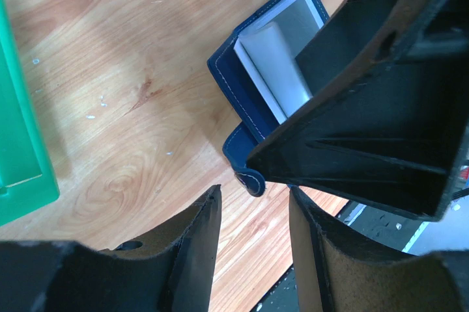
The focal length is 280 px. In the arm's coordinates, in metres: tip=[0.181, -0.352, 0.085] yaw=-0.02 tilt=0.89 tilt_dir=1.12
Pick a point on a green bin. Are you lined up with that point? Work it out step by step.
Green bin: pixel (8, 130)
Going straight down, the gripper lands at: (207, 170)
Gap right in the picture ≈ -0.108 m
Gap up in the picture ≈ 0.031 m
Picture right, in the arm's axes = (cos(yaw), sin(yaw)) = (cos(-0.02), sin(-0.02)) = (1.000, -0.020)
Picture up, in the arm's axes = (-sin(yaw), cos(yaw)) = (0.020, 1.000)
Move = gap right × picture right + gap up × picture up = -0.108 × (1.000, -0.020) + 0.031 × (0.020, 1.000) = (-0.107, 0.033) m
Target = tip + move = (0.181, -0.352) + (-0.107, 0.033) = (0.074, -0.319) m
Distance to move = √((-0.107)² + 0.033²) = 0.112 m
Lined up (within 0.02 m)? 0.112 ≥ 0.02, so no
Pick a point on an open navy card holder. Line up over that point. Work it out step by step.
Open navy card holder: pixel (233, 71)
Going straight down, the gripper lands at: (207, 170)
Gap right in the picture ≈ -0.002 m
Gap up in the picture ≈ 0.065 m
Picture right, in the arm's axes = (cos(yaw), sin(yaw)) = (cos(-0.02), sin(-0.02)) = (1.000, -0.020)
Picture up, in the arm's axes = (-sin(yaw), cos(yaw)) = (0.020, 1.000)
Move = gap right × picture right + gap up × picture up = -0.002 × (1.000, -0.020) + 0.065 × (0.020, 1.000) = (-0.001, 0.065) m
Target = tip + move = (0.181, -0.352) + (-0.001, 0.065) = (0.180, -0.287) m
Distance to move = √((-0.001)² + 0.065²) = 0.065 m
Lined up before moving (within 0.02 m)? 0.065 ≥ 0.02, so no
